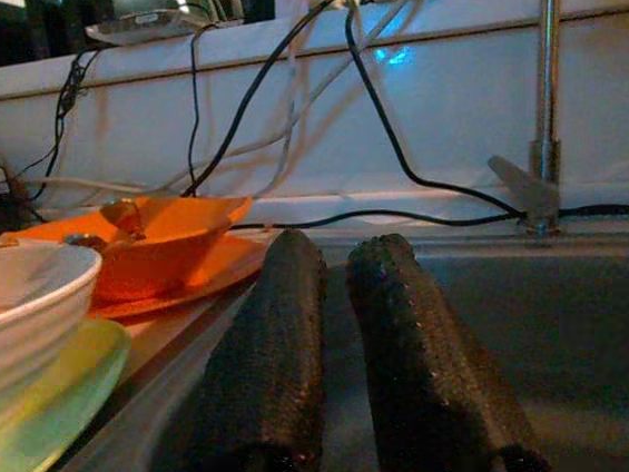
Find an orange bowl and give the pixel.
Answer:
(155,243)

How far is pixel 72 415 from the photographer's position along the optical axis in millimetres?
208

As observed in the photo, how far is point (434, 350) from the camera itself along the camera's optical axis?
0.064m

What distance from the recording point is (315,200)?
50.4 cm

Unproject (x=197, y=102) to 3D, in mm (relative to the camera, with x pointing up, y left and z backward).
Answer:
(158, 139, -523)

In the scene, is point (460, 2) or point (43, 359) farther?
point (460, 2)

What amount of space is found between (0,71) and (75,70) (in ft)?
0.453

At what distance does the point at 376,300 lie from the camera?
7.8 centimetres

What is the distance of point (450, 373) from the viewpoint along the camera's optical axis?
0.061m

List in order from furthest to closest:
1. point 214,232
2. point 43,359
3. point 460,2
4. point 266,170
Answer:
point 266,170
point 460,2
point 214,232
point 43,359

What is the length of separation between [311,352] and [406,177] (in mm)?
433

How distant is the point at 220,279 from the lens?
37.2cm

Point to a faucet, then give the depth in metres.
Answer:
(542, 102), 0.395 metres

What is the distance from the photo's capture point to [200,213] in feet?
1.412

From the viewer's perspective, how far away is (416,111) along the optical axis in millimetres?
449

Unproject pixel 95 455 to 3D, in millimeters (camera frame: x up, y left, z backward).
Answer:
(-98, 98, -200)

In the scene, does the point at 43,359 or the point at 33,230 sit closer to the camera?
the point at 43,359

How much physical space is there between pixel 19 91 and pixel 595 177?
70.6 cm

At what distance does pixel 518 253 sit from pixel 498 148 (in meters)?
0.110
